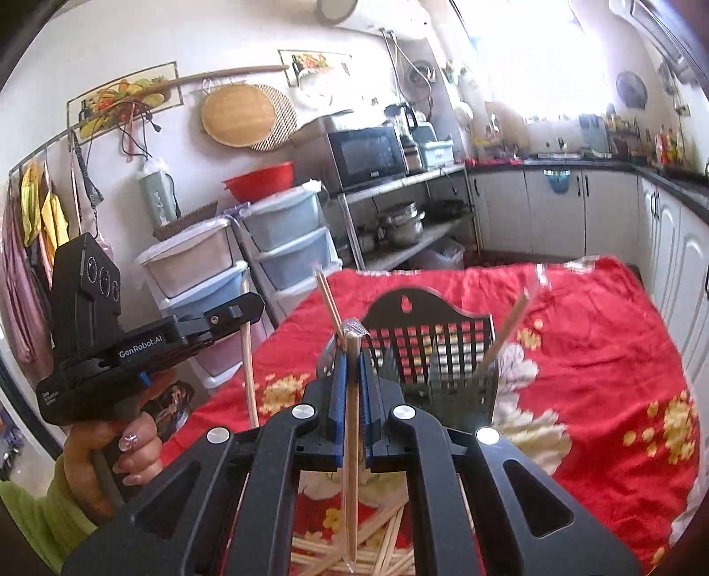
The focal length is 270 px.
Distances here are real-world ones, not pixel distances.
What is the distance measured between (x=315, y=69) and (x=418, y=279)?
57.70 inches

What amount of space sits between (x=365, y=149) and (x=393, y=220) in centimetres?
40.5

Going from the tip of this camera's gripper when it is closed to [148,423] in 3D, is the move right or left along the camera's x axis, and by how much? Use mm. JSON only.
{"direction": "left", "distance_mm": 135}

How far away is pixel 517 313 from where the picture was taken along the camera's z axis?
0.573 ft

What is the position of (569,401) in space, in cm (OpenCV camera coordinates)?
(25.4, 12.8, 22.3)

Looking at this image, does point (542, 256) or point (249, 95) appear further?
point (542, 256)

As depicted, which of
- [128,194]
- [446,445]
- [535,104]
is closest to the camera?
[446,445]

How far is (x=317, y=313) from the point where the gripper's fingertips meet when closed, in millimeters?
501

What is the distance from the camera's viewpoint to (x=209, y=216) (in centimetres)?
81.9

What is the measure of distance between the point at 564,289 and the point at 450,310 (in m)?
0.328

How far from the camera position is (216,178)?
40.52 inches

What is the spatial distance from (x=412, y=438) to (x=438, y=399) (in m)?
0.184

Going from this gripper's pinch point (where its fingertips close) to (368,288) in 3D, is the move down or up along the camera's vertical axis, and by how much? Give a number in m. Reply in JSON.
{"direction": "up", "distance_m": 0.044}

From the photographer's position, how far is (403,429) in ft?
0.240

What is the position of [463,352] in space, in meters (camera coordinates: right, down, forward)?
(0.124, 0.067, 0.279)

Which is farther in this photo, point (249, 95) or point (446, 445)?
point (249, 95)

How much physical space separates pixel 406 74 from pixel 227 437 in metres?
2.419

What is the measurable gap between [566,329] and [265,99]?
147.1cm

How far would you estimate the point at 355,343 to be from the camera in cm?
12.1

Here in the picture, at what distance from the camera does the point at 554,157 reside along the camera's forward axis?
4.230ft

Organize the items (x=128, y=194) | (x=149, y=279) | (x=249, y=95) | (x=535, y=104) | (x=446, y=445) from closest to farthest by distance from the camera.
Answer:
(x=446, y=445) → (x=149, y=279) → (x=128, y=194) → (x=249, y=95) → (x=535, y=104)

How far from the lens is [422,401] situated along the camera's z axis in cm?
23.8

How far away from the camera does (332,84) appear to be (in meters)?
1.222

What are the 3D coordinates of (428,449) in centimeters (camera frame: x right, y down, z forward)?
(2.0, 4.2, 6.2)

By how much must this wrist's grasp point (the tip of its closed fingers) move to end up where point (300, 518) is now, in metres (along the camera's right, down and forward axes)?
(-0.055, 0.202, 0.078)

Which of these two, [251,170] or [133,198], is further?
[251,170]

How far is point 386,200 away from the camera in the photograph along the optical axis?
1.718m
